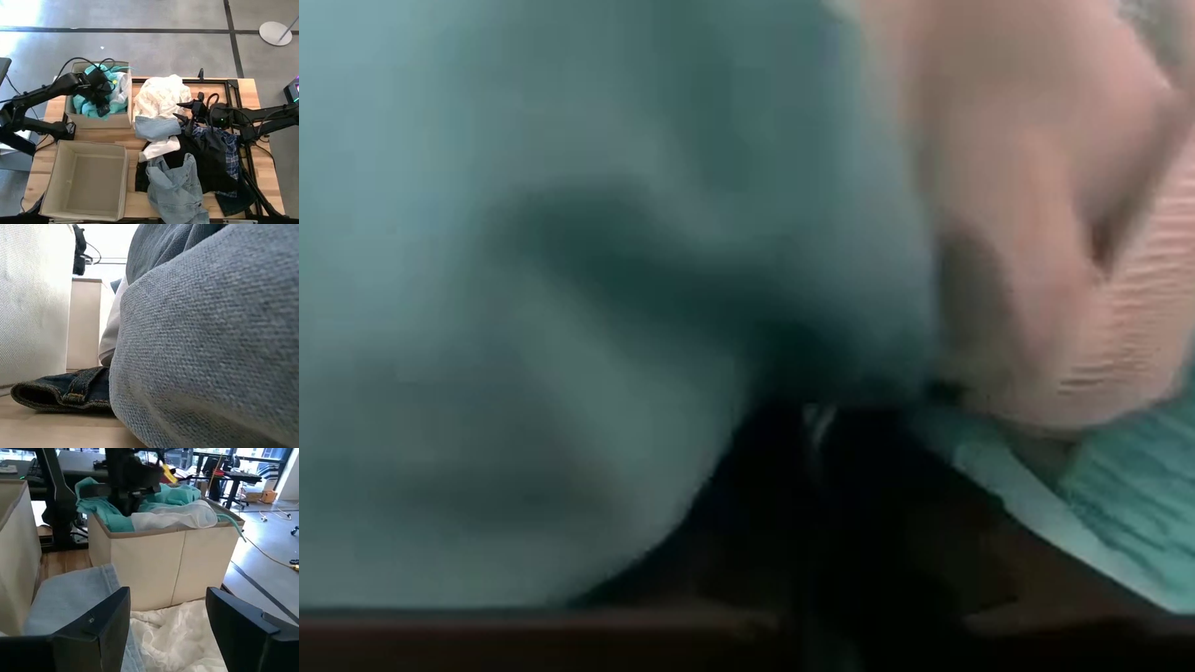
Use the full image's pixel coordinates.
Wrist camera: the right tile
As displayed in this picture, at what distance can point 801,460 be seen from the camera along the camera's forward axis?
0.288 feet

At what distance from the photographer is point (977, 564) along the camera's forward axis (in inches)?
2.57

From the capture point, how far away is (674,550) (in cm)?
6.7

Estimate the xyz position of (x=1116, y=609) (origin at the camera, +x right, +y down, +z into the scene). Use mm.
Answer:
(25, 19, 59)

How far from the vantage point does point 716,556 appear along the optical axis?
0.217 feet

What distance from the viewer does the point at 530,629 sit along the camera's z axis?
0.114 ft

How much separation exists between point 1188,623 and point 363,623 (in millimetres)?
34

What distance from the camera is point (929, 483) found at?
0.08 metres

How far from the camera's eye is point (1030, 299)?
10.8 cm

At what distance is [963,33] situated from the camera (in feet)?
0.37

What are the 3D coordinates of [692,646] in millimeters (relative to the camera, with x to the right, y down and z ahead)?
(-2, 12, 35)
